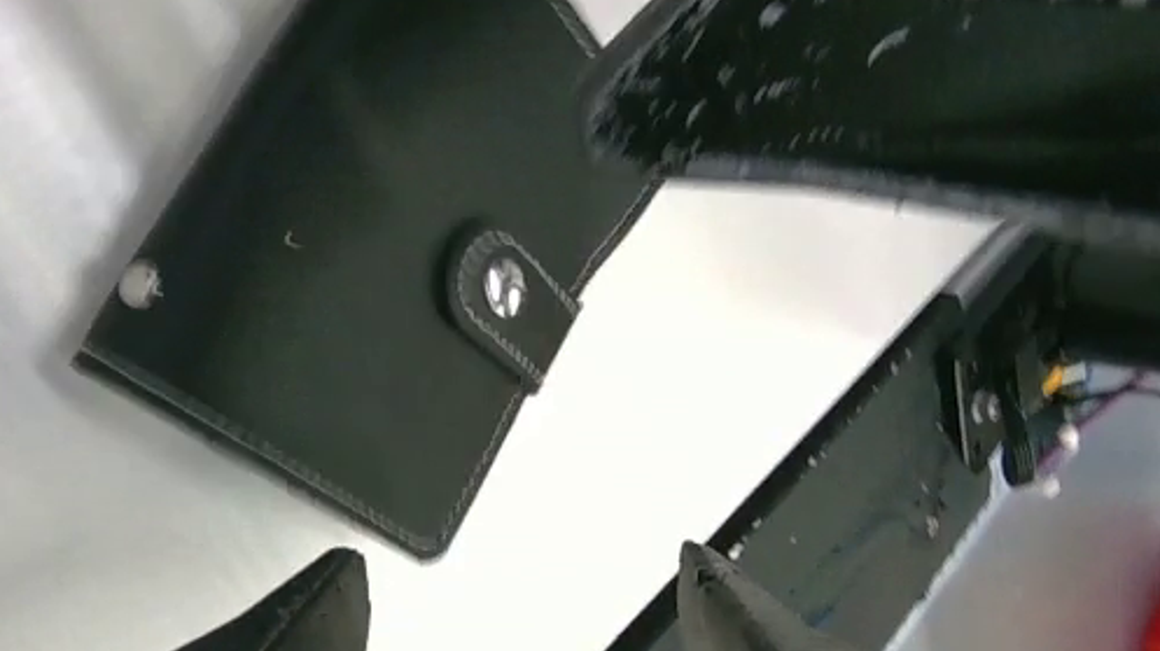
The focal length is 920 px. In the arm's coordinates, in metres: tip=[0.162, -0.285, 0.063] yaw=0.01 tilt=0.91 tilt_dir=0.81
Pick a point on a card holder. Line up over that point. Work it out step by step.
Card holder: pixel (348, 299)
Spot straight below the gripper: (397, 516)
Gap right in the image ~ -0.009 m
Gap up in the image ~ 0.042 m
Image right, in the arm's axes = (cos(yaw), sin(yaw)) = (cos(0.01), sin(0.01)) = (1.000, 0.010)
Image up, in the arm's axes = (-sin(yaw), cos(yaw)) = (-0.010, 1.000)
Move = gap right * image right + gap up * image up = -0.009 * (1.000, 0.010) + 0.042 * (-0.010, 1.000) = (-0.009, 0.042) m
Target = tip + move = (0.162, -0.285) + (-0.009, 0.042) = (0.153, -0.243) m
Distance to move = sqrt((-0.009)**2 + 0.042**2) = 0.043 m
Already lined up (within 0.02 m)? 0.043 >= 0.02, so no
